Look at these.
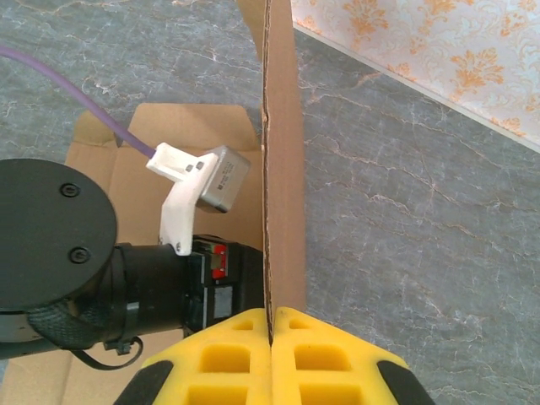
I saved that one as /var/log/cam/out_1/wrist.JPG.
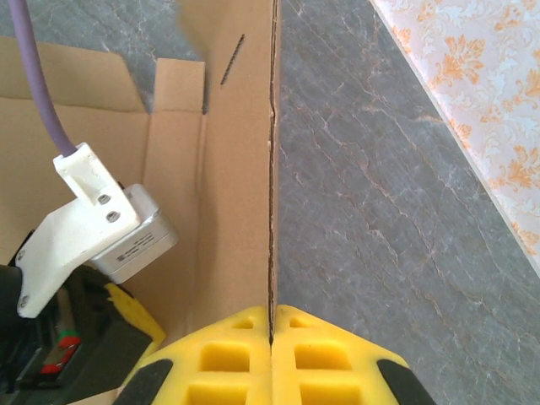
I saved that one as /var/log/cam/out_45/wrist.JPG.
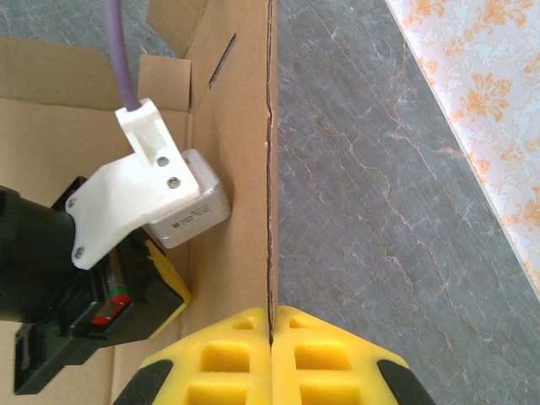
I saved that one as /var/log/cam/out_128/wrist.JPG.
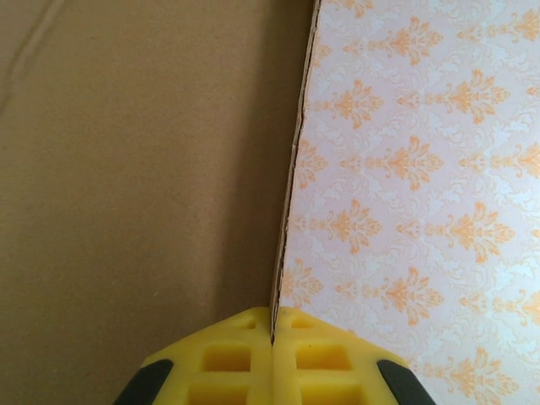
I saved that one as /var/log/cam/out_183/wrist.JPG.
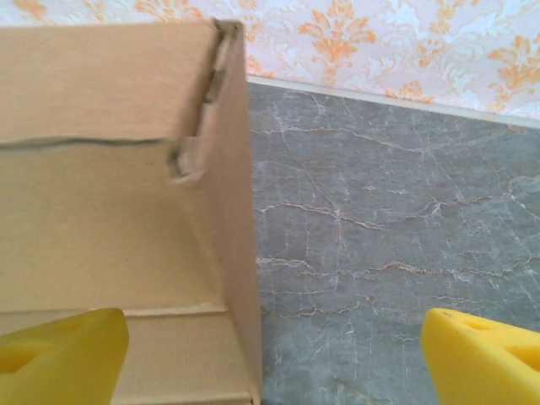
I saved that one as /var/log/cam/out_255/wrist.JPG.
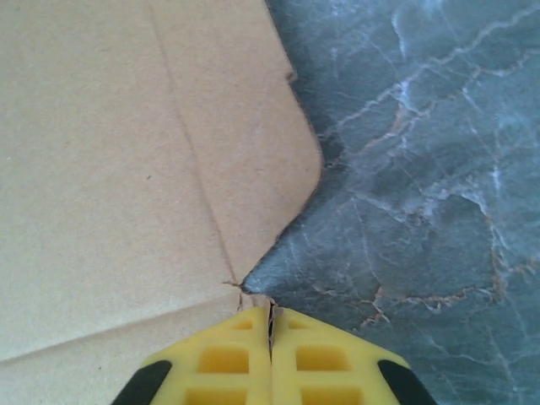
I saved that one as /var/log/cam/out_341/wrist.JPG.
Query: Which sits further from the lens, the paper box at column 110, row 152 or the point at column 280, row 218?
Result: the paper box at column 110, row 152
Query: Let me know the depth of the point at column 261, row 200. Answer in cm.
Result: roughly 10.6 cm
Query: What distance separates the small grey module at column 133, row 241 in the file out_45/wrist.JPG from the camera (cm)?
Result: roughly 16.3 cm
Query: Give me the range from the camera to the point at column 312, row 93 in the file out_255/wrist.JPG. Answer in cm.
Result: roughly 27.6 cm
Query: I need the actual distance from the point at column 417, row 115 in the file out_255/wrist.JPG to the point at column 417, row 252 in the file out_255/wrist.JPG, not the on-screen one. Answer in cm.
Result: roughly 11.7 cm
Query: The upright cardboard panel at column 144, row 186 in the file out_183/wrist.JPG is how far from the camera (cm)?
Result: roughly 15.5 cm
